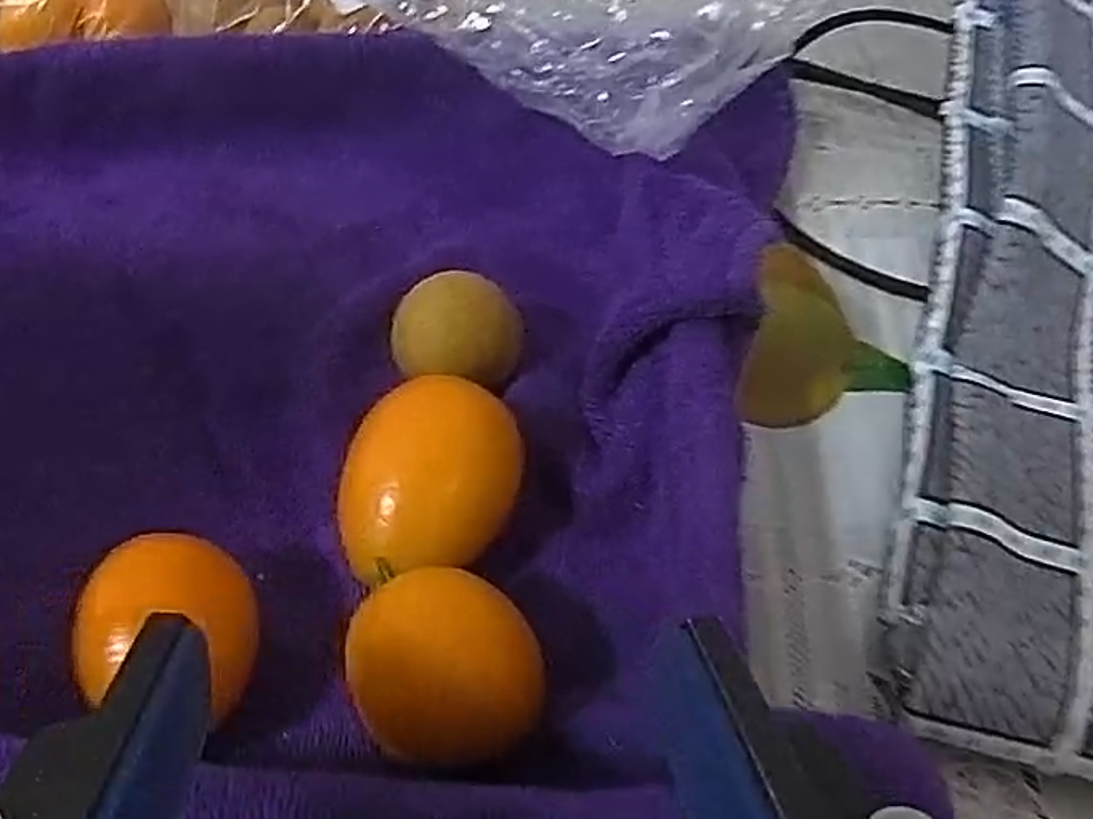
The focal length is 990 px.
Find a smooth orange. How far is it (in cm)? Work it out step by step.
Location: (445, 673)
Opposite edges: (405, 572), (480, 761)
Apparent size = sqrt((480 - 405)**2 + (761 - 572)**2) = 203 px
Real size ~ 3.2 cm
Distance = focal length * real size / apparent size = 990 * 3.2 / 203 = 15.6 cm
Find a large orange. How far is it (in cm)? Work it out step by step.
Location: (427, 493)
Opposite edges: (339, 491), (522, 454)
Apparent size = sqrt((522 - 339)**2 + (491 - 454)**2) = 187 px
Real size ~ 3.3 cm
Distance = focal length * real size / apparent size = 990 * 3.3 / 187 = 17.5 cm
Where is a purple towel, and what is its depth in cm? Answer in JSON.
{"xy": [97, 289], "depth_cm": 24.5}
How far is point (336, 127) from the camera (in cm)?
26.9
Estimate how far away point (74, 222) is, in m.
0.265
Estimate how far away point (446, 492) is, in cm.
16.9
